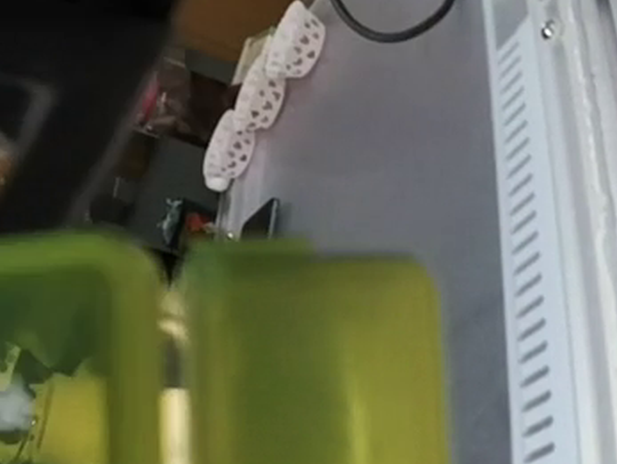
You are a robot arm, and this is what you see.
what depth is the spot at (292, 233) at
No need to be exact.
Answer: From the viewpoint of this photo, the spot at (292, 233) is 689 mm away.
Compare the depth of the spot at (610, 310) and the spot at (441, 125). Which is farther?
Answer: Seen from the camera, of the spot at (610, 310) and the spot at (441, 125) the further one is the spot at (441, 125).
Need to know the nearer one: the spot at (596, 310) or the spot at (214, 418).
Answer: Of the spot at (214, 418) and the spot at (596, 310), the one nearer the lens is the spot at (214, 418).
Please tell me the depth of the spot at (473, 306) as seen from the camera. No need to be exact.
Answer: From where the picture was taken, the spot at (473, 306) is about 416 mm away.
More than 200 mm between the camera and the spot at (459, 345)?
Answer: yes
how far between the spot at (473, 306) and the spot at (214, 418)
No need to be exact.
Answer: The estimated distance from the spot at (214, 418) to the spot at (473, 306) is 359 mm.
